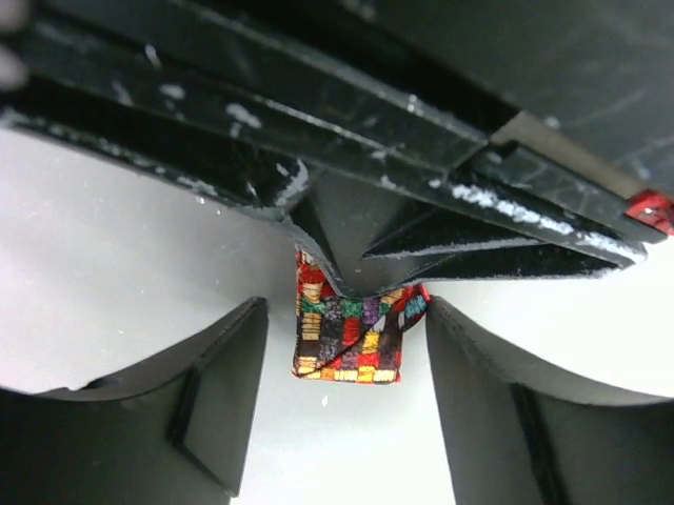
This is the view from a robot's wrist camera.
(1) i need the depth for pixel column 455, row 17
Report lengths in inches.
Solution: around 1.0 inches
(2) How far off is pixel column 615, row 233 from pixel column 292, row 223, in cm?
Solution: around 5.0 centimetres
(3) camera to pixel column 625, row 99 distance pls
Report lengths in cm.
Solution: around 3.0 centimetres
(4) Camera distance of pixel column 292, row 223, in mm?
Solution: around 65 millimetres
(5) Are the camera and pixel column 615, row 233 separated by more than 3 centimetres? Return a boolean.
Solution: true
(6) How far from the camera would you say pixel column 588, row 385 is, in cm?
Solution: around 7.1 centimetres
